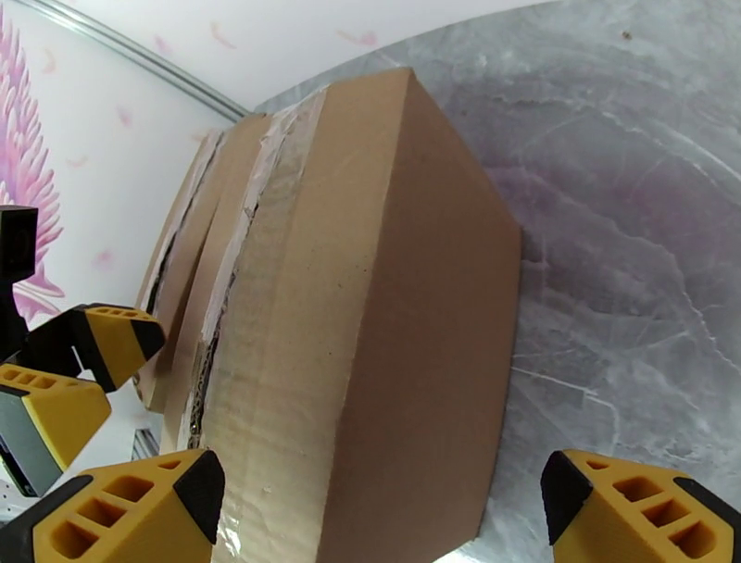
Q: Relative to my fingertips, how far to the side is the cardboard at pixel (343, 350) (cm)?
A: 1.4 cm left
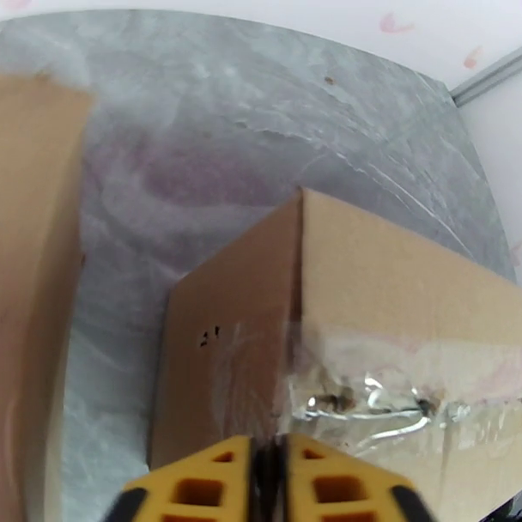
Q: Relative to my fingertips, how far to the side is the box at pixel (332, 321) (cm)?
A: 1.5 cm right
